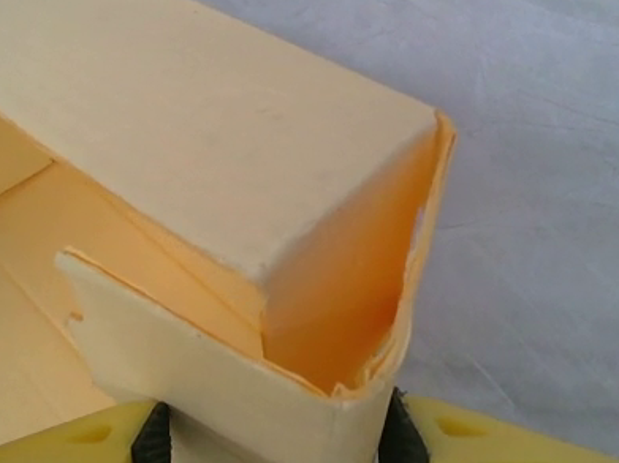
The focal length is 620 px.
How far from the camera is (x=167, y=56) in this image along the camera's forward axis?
0.302ft

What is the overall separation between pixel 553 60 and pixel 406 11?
2.29 inches

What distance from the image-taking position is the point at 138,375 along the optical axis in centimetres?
9.3

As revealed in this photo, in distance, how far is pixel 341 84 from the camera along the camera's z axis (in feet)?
0.294

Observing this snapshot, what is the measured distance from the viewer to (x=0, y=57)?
0.091 m

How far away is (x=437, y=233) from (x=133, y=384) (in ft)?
0.387

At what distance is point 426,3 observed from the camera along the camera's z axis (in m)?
0.244

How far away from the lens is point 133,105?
85mm

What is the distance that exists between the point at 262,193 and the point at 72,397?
0.406 feet

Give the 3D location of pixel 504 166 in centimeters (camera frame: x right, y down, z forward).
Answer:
(6.2, -2.1, 20.2)

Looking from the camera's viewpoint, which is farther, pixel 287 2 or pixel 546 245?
pixel 287 2

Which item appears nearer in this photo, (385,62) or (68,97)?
(68,97)

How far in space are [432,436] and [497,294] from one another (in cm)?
11.0

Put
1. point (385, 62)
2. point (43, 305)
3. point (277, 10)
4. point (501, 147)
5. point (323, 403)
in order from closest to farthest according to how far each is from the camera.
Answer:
point (323, 403) → point (43, 305) → point (501, 147) → point (385, 62) → point (277, 10)

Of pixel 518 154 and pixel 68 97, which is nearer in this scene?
pixel 68 97

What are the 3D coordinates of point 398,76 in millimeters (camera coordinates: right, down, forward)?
(32, -56, 225)

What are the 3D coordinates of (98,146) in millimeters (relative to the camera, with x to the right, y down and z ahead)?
(-28, -11, 81)

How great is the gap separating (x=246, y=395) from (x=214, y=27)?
0.056m

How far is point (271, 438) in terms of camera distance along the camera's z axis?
8.4 centimetres

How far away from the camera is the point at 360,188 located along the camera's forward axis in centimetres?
7.8

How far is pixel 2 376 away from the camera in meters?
0.176

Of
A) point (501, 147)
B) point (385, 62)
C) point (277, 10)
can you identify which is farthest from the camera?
point (277, 10)
